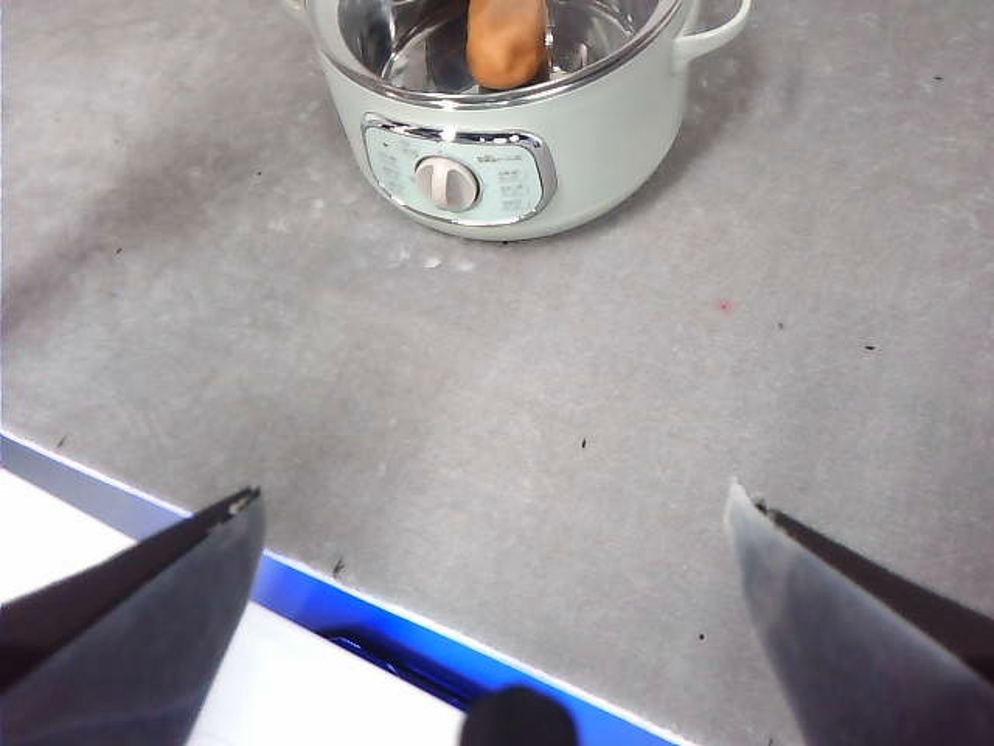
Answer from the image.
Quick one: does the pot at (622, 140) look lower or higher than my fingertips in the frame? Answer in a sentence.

In the frame, the pot at (622, 140) appears higher than the fingertips.

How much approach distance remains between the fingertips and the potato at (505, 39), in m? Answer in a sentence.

Along where the gripper points, the separation between its tips and the potato at (505, 39) is 0.387 m.

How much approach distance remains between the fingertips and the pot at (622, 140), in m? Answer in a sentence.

Along where the gripper points, the separation between its tips and the pot at (622, 140) is 0.335 m.

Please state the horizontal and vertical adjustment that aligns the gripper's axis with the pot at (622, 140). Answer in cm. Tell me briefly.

You'd move 7.0 cm right and 4.8 cm up.

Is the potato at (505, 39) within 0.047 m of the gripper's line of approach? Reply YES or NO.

NO

